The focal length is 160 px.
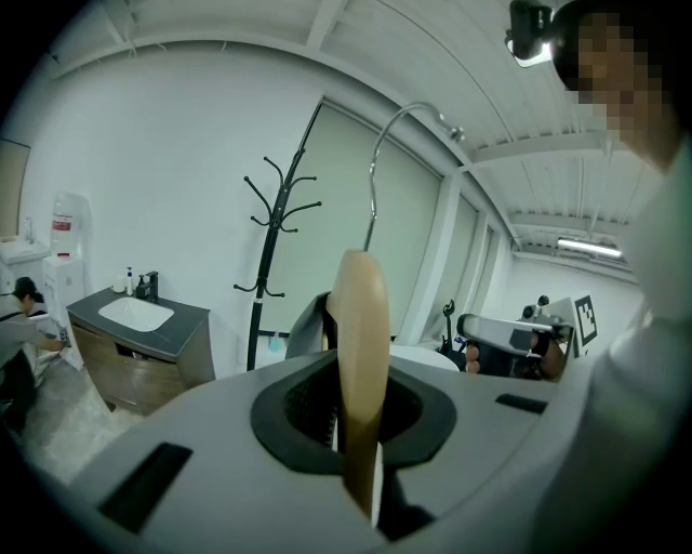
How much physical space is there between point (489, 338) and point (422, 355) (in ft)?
5.748

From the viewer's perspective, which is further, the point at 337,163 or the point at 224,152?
the point at 337,163

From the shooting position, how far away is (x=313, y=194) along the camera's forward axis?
3.774 ft

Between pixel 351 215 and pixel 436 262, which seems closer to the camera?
pixel 351 215

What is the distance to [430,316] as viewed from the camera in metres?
2.005

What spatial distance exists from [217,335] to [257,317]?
0.485 m

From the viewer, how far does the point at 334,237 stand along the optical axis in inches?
50.54

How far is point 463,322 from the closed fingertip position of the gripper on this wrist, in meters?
0.123

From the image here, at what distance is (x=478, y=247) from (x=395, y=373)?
2.773 meters

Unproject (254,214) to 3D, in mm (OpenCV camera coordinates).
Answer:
(-558, -367, 883)

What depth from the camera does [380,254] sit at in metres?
1.487

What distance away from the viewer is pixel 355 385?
6.1 centimetres

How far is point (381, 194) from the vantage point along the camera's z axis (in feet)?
4.488

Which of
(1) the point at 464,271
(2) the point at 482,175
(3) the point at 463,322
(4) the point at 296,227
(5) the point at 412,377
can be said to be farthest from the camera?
(1) the point at 464,271

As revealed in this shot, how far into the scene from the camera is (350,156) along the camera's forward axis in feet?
3.909

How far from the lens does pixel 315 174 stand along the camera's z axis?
1.121m

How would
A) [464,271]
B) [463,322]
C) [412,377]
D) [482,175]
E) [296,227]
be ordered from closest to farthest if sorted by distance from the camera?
1. [412,377]
2. [463,322]
3. [296,227]
4. [482,175]
5. [464,271]

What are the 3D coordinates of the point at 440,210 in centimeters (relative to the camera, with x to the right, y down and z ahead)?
(106.1, -73.0, 162.4)

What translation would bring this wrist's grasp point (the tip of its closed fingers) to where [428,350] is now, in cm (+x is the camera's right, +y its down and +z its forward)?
(103.8, 90.3, 173.3)

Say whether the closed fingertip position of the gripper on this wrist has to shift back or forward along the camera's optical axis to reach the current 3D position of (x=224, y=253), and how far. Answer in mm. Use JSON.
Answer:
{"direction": "forward", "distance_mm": 745}

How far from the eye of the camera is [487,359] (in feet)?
0.468

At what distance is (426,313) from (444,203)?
1.263 metres

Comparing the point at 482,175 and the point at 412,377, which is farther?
the point at 482,175

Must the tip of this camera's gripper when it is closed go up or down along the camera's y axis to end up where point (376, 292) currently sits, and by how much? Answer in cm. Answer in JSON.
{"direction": "up", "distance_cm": 4.6}

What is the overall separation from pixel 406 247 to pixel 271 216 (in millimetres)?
1315

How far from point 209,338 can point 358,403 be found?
1275 mm

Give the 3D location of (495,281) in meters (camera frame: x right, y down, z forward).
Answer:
(2.850, 0.131, 2.477)
